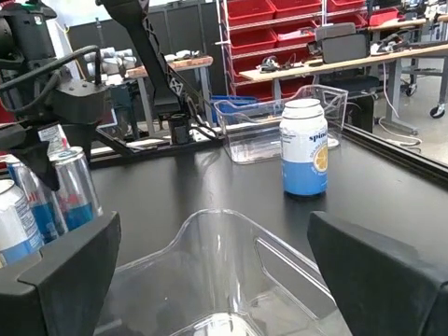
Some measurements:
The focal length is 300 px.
fingertips → the slim can at (77, 199): 33 centimetres.
